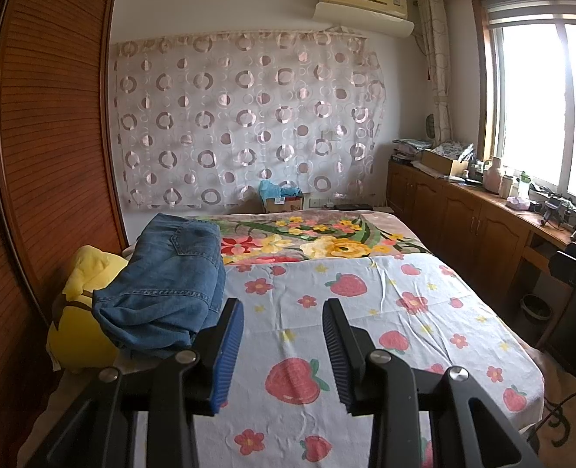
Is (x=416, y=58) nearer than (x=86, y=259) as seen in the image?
No

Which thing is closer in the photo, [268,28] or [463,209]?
[463,209]

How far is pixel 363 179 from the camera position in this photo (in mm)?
2261

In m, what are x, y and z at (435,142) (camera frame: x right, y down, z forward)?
(1.257, -0.780, 1.936)

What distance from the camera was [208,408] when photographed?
61 millimetres

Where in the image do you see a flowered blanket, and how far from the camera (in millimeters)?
[321, 240], 1315 millimeters

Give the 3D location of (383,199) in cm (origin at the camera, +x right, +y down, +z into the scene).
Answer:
(90.0, -32.8, 239.2)

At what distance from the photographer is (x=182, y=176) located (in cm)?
201.0

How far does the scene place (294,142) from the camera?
2.08 metres

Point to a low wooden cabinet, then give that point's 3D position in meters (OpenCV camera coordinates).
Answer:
(482, 218), at (1.159, -0.095, 1.286)

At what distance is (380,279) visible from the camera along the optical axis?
0.53 meters

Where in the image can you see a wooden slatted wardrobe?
[26, 166]

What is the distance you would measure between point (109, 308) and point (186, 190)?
1923 millimetres

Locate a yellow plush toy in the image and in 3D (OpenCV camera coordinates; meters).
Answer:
(82, 297), at (-0.504, 0.154, 0.500)

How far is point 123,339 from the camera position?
279 millimetres

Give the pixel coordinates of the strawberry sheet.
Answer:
(377, 338)

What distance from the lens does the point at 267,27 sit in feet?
5.35

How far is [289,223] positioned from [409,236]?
0.67 metres

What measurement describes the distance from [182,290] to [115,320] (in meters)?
0.11

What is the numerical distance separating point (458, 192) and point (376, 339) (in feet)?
5.00

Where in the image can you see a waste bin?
(538, 306)

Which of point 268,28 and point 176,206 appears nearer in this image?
point 268,28

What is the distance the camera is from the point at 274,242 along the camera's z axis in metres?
1.29
